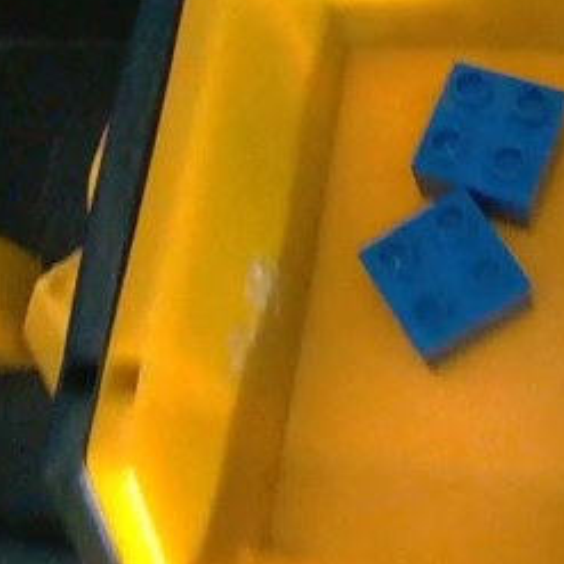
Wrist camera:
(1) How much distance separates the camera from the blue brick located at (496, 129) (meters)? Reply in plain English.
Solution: Its depth is about 0.223 metres.
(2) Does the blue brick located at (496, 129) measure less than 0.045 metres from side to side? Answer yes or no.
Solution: Yes
